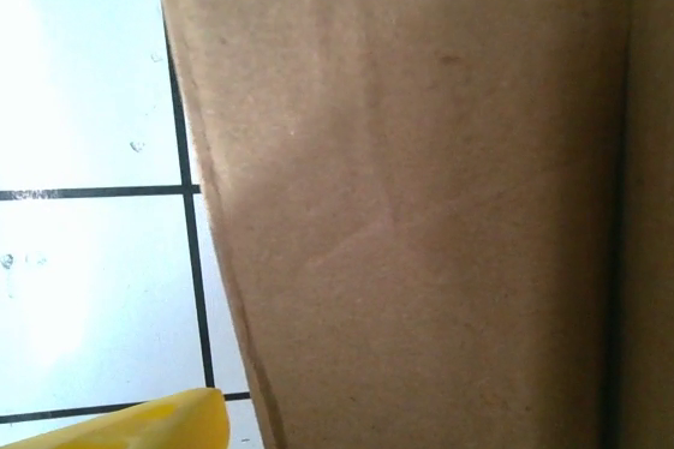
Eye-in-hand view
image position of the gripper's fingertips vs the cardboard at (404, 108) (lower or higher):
lower
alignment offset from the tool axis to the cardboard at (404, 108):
right: 0.0 cm, up: 6.2 cm
